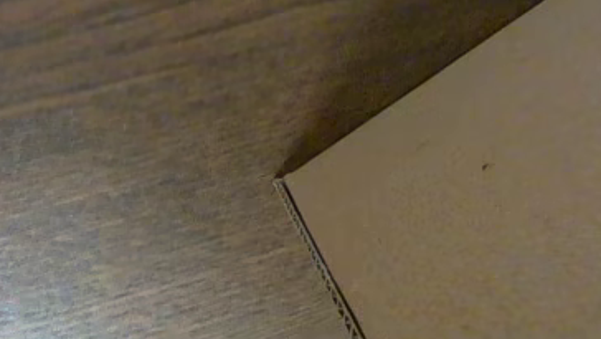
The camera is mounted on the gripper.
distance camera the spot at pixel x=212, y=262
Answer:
14.3 centimeters
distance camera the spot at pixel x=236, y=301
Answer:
14.7 centimeters
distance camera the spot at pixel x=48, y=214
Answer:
13.1 centimeters
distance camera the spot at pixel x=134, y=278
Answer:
14.0 centimeters
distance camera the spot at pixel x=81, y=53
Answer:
12.3 centimeters
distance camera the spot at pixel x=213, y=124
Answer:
13.3 centimeters
